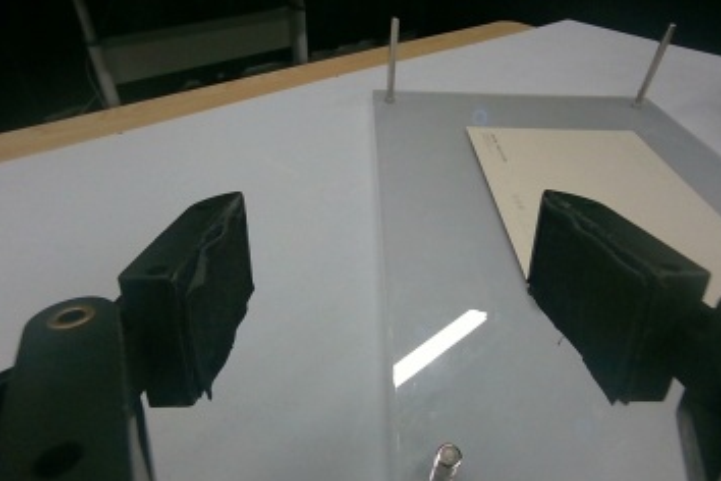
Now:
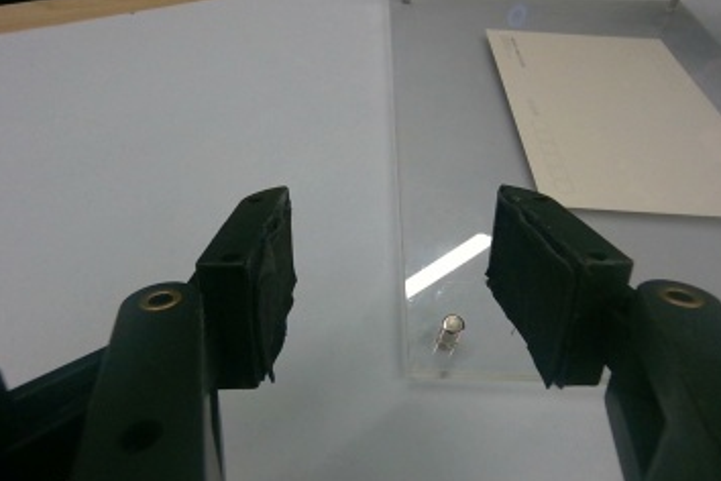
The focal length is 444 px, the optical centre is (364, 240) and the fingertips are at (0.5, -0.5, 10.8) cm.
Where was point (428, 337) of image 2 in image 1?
[423, 470]
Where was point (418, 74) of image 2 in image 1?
[403, 174]
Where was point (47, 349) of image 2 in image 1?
out of view
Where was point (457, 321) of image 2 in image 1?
[452, 451]
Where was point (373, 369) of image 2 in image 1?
out of view
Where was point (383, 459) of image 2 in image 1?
out of view
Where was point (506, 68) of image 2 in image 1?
[488, 164]
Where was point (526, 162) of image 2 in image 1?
[514, 255]
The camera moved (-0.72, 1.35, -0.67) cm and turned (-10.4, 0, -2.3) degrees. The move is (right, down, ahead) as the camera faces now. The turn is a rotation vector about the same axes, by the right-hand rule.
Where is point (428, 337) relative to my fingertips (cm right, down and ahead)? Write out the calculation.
Same point in image 1: (423, 470)
Lens distortion: small
Without the rotation = (423, 470) rotated by (10.4, 0, 2.3) degrees = (412, 378)
Disparity in y = 378 − 337 = 41 px
Pixels from centre = 378 − 240 = 138 px
Depth = (focal length × move down − pixels from centre × move ahead) / disparity = (444 × 1.35 − 138 × (-0.67)) / 41 = (599.4 − (-92.46)) / 41 = 691.86 / 41 = 16.9 cm
Right of the camera = (x − centre x) × depth / focal length = (428 − 364) × 16.9 / 444 = 2.4 cm
Down from the camera = (y − centre y) × depth / focal length = (337 − 240) × 16.9 / 444 = 3.7 cm
From the fingertips = (right, down, depth) − fingertips = (2.4, 3.7, 16.9) − (0.5, -0.5, 10.8) = (1.9, 4.2, 6.1) cm
Between the fingers? no
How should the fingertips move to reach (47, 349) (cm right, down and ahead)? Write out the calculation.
Same point in image 1: out of view, so can't triangulate
Depth ≈ 14.7 cm
Right of the camera = (x − centre x) × depth / focal length = (47 − 364) × 14.7 / 444 = -10.5 cm
Down from the camera = (y − centre y) × depth / focal length = (349 − 240) × 14.7 / 444 = 3.6 cm
From the fingertips = (right, down, depth) − fingertips = (-10.5, 3.6, 14.7) − (0.5, -0.5, 10.8) = (-11.0, 4.1, 3.9) cm
Between the fingers? no
